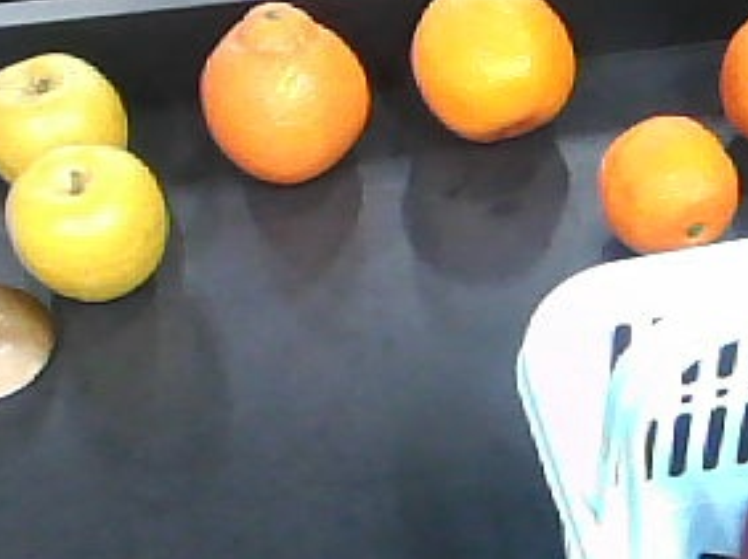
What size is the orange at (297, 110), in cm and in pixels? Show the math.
True size ~ 9.0 cm
Endpoints: (223, 36), (341, 154)
Size in pixels = sqrt((341 - 223)**2 + (154 - 36)**2) = 167 px
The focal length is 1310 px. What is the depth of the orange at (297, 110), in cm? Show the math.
Distance from the camera = focal length * true size / size in pixels = 1310 * 9.0 / 167 = 70.6 cm
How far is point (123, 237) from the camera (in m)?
0.674
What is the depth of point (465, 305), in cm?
70.9
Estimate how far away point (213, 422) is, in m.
0.662
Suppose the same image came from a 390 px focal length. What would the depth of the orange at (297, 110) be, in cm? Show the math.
Distance from the camera = focal length * true size / size in pixels = 390 * 9.0 / 167 = 21.0 cm
